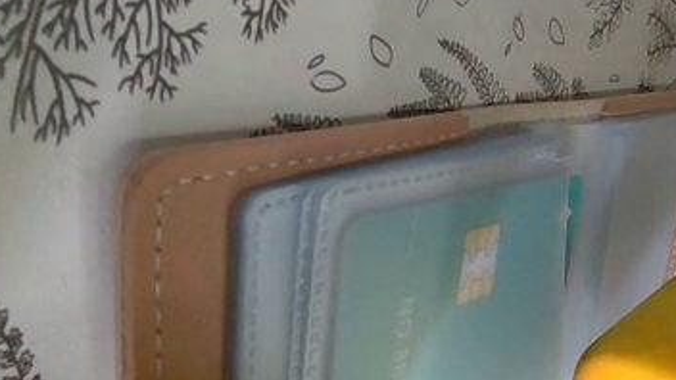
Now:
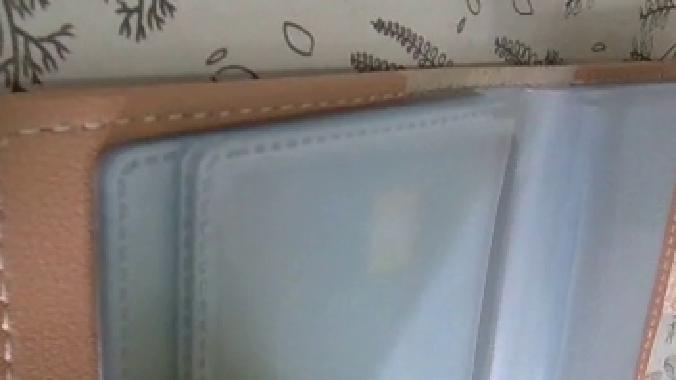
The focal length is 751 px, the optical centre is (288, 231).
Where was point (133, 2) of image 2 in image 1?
[255, 6]
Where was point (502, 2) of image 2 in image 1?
[541, 31]
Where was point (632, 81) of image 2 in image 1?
[644, 110]
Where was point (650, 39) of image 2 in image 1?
[655, 74]
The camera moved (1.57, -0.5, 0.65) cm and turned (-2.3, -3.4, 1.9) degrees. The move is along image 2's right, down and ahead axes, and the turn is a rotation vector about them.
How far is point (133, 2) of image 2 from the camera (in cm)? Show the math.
In image 1: (255, 6)
Lens distortion: small
Corrected for the turn = (255, 6) rotated by (2.3, 3.4, -1.9) degrees = (291, -26)
Parallax in x = 291 − 133 = 158 px
Pixels from centre = 291 − 288 = 3 px
Depth = (focal length × move right − pixels from centre × move ahead) / parallax = (751 × 1.57 − 3 × 0.65) / 158 = (1179.07 − 1.95) / 158 = 1177.12 / 158 = 7.5 cm
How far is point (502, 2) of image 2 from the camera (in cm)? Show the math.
In image 1: (541, 31)
Lens distortion: small
Corrected for the turn = (541, 31) rotated by (2.3, 3.4, -1.9) degrees = (588, -16)
Parallax in x = 588 − 502 = 86 px
Pixels from centre = 588 − 288 = 300 px
Depth = (focal length × move right − pixels from centre × move ahead) / parallax = (751 × 1.57 − 300 × 0.65) / 86 = (1179.07 − 195) / 86 = 984.07 / 86 = 11.4 cm
